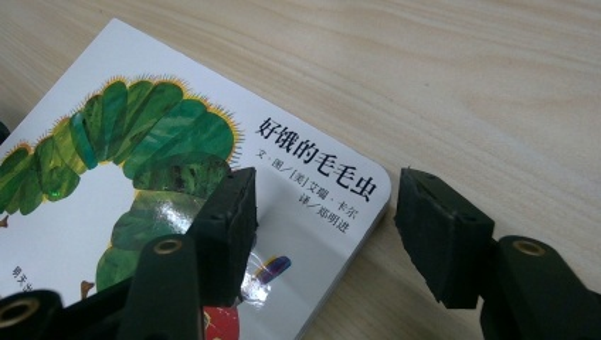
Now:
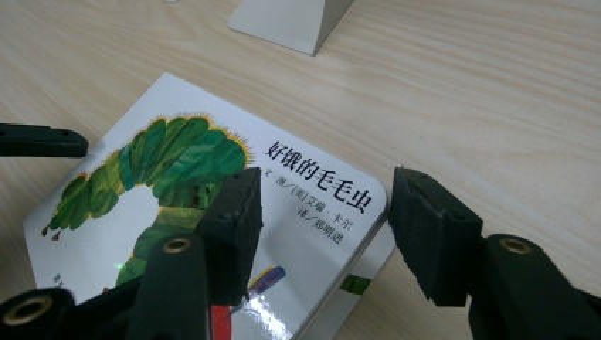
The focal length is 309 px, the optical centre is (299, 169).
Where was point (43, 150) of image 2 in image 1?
moved
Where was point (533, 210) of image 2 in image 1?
[575, 173]
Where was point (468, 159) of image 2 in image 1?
[487, 110]
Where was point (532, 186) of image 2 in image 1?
[573, 142]
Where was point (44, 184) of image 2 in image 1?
out of view
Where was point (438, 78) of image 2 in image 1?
[449, 11]
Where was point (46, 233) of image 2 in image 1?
out of view
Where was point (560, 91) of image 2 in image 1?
out of view
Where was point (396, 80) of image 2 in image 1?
[395, 16]
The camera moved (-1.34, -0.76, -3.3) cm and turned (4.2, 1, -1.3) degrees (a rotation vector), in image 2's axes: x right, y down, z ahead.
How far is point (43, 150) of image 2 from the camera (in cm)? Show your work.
Same point in image 1: it moved, so can't triangulate
Estimated depth: about 18.0 cm
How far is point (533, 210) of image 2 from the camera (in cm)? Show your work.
Same point in image 1: (575, 173)
Lens distortion: small
With the camera's turn undone = (575, 173) rotated by (-4.2, -1, 1.3) degrees = (566, 202)
Parallax in x = 566 - 533 = 33 px
Pixels from centre = 566 - 299 = 267 px
Depth = (focal length * move right - pixels from centre * move ahead) / parallax = (309 * (-1.34) - 267 * (-3.3)) / 33 = (-414.06 - (-881.1)) / 33 = 467.04 / 33 = 14.2 cm
